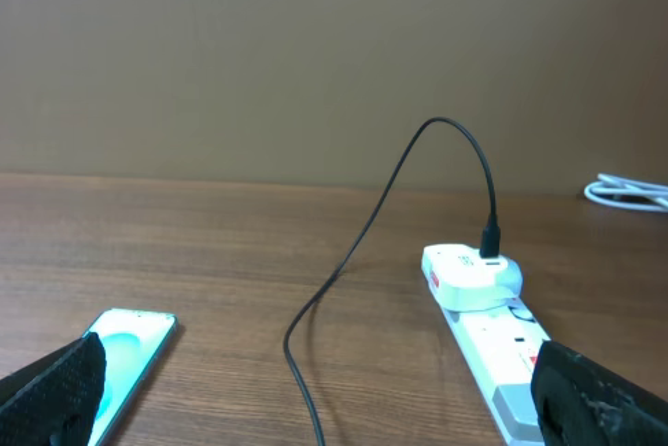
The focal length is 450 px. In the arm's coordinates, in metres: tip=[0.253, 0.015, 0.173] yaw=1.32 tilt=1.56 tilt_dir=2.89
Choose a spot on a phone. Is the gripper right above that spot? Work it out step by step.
Phone: pixel (136, 331)
Going straight down, the gripper lands: below the picture
Gap right in the picture ≈ -0.147 m
Gap up in the picture ≈ 0.204 m
Picture right, in the arm's axes = (cos(yaw), sin(yaw)) = (cos(1.32), sin(1.32)) = (0.248, 0.969)
Picture up, in the arm's axes = (-sin(yaw), cos(yaw)) = (-0.969, 0.248)
Move = gap right · picture right + gap up · picture up = -0.147 · (0.248, 0.969) + 0.204 · (-0.969, 0.248) = (-0.234, -0.092) m
Target = tip + move = (0.253, 0.015) + (-0.234, -0.092) = (0.019, -0.077) m
Length of the move = √((-0.234)² + (-0.092)²) = 0.251 m
Lined up (within 0.02 m)? 0.251 ≥ 0.02, so no
